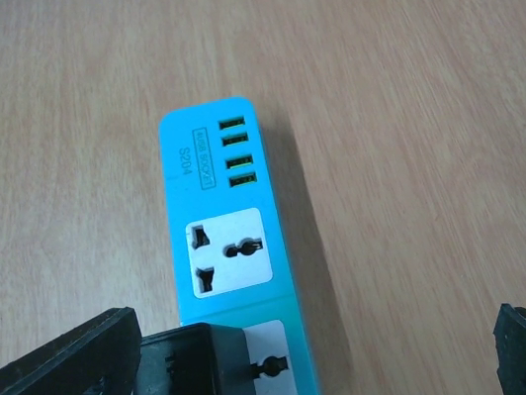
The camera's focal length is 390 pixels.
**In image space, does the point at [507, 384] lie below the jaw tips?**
Yes.

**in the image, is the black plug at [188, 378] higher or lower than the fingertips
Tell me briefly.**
The black plug at [188, 378] is lower in the image.

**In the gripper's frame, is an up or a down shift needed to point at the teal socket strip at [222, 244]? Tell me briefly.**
Move the gripper down.

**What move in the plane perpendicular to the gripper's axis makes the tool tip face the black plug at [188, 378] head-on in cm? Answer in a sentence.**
In the plane perpendicular to the gripper's axis, the tool must move to align with the black plug at [188, 378] by 3.5 cm left and 2.0 cm down.

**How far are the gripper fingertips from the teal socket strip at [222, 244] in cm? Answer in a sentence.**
Measured from the fingertips, the teal socket strip at [222, 244] is 8.5 cm away.

